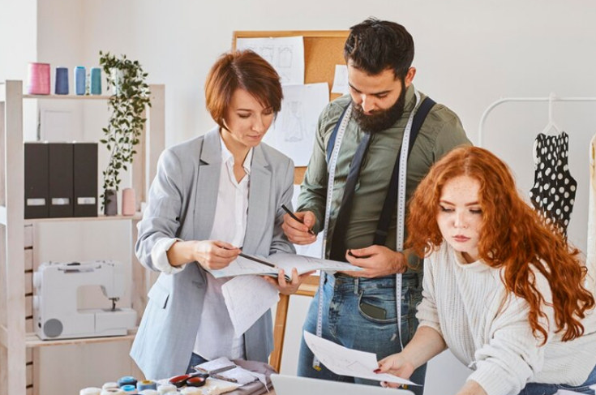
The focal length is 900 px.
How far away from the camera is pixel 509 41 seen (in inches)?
129

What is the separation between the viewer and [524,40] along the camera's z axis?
324 centimetres

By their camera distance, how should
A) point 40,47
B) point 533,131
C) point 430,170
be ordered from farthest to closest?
point 40,47 → point 533,131 → point 430,170

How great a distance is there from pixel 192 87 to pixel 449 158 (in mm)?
2169

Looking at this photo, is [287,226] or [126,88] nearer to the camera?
[287,226]

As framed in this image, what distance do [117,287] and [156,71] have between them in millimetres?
1043

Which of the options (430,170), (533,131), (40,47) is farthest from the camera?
(40,47)

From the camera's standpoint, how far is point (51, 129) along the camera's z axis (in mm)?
4206

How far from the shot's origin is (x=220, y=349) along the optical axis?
2386 millimetres

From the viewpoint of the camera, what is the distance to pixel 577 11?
10.3ft

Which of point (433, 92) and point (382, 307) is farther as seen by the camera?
point (433, 92)

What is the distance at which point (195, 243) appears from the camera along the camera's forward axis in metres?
2.21

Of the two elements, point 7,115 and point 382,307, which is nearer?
point 382,307

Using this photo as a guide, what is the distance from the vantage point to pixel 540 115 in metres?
3.22

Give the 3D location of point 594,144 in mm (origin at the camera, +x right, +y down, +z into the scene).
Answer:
(946, -168, 2835)

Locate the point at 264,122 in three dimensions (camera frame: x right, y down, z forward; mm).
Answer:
(-87, -199, 2366)

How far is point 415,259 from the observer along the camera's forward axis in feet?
7.90

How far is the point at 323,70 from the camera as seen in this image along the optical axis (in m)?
3.65

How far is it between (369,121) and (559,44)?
107 cm

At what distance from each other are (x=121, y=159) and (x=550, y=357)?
2.26 m

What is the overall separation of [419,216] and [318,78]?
1.59 m

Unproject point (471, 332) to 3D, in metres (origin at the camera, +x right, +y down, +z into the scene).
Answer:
(0.41, 0.32, 2.10)

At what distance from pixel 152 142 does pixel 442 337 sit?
2046 millimetres
